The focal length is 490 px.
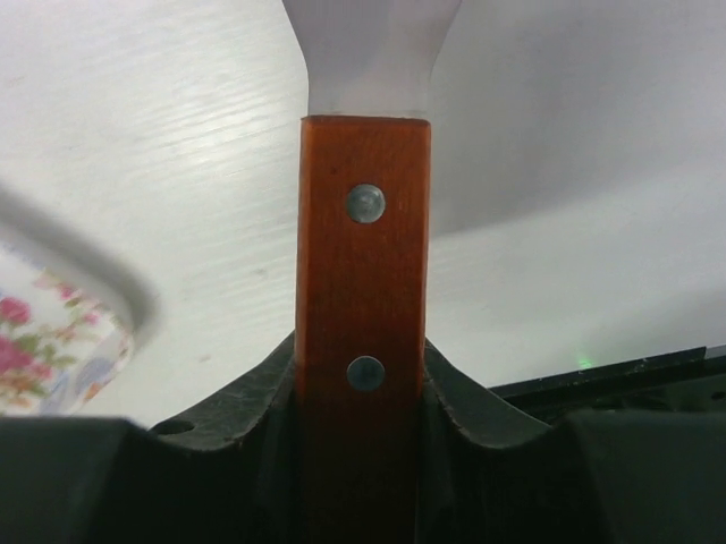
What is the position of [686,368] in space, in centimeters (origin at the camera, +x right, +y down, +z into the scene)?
(14.4, 4.3, 21.5)

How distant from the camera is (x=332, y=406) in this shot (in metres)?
0.10

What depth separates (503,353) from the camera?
213 millimetres

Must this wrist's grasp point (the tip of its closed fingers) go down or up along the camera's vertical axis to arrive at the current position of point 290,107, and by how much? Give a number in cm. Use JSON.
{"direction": "up", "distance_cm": 6.7}

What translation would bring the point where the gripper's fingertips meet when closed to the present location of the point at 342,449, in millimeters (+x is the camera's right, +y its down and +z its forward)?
(-2, 17, -53)

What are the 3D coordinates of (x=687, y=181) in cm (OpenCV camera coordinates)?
(10.8, -3.0, 16.1)

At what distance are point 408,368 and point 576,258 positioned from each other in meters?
0.11

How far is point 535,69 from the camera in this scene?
5.47 inches

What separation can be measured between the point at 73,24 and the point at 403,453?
5.45 inches

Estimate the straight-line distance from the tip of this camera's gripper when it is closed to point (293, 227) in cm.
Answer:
4.7

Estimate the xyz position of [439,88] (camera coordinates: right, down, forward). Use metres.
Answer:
(0.022, -0.053, 0.142)

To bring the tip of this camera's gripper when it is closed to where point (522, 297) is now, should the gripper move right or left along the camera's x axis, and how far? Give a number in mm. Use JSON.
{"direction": "right", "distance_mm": 65}

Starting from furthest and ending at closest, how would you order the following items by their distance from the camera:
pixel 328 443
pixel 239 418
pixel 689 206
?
pixel 689 206, pixel 328 443, pixel 239 418

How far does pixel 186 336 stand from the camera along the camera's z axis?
0.21 metres

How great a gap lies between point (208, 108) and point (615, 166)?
0.13 m

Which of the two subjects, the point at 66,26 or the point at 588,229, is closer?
the point at 66,26

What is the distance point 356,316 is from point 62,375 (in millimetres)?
187

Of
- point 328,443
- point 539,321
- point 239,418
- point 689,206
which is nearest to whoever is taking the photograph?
point 239,418

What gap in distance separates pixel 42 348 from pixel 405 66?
0.631 ft

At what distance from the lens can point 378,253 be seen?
0.09 m

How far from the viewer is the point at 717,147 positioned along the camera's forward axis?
0.504 ft

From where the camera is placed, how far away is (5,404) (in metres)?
0.23

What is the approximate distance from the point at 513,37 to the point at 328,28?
0.189 ft

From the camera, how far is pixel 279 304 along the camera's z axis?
19.5 cm

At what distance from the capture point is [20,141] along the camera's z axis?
0.15 metres

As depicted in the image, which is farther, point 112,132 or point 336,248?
point 112,132
